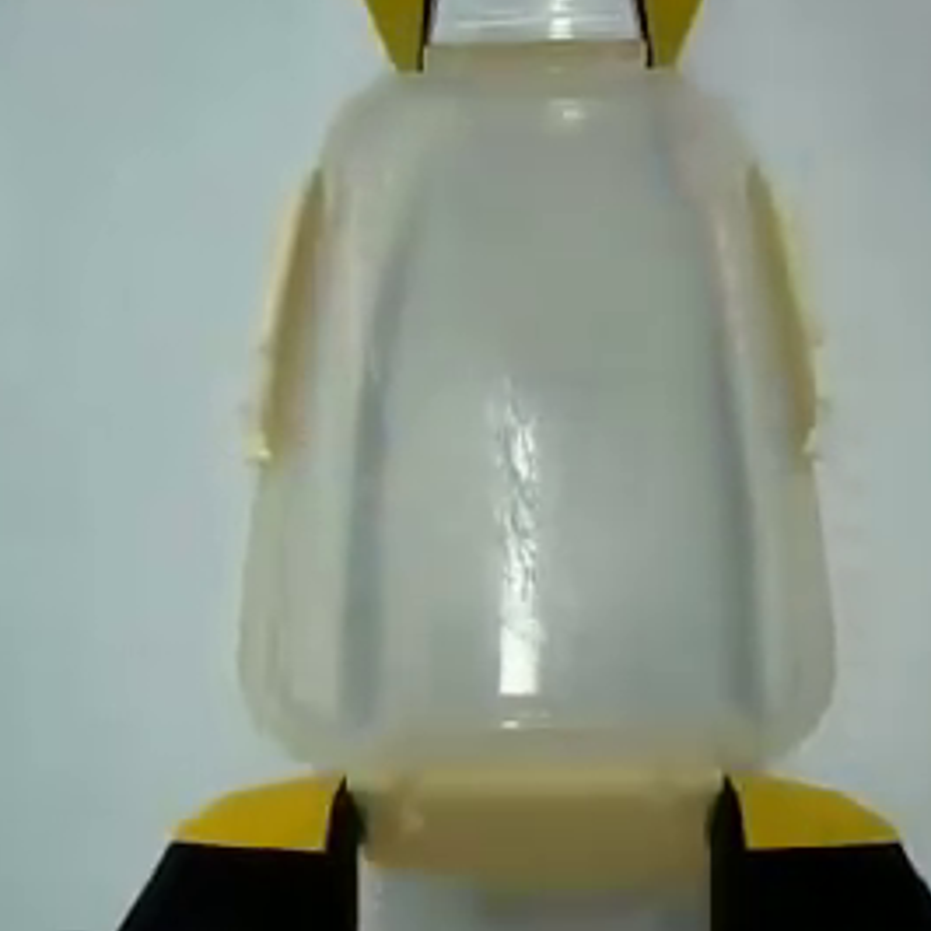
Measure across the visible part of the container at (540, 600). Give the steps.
Real size ≈ 15.8 cm
Opposite edges: (267, 463), (810, 463)
Size in the image = 810 - 267 = 543 px
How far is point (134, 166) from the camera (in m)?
0.270
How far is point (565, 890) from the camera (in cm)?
16.6
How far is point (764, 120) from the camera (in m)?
0.269
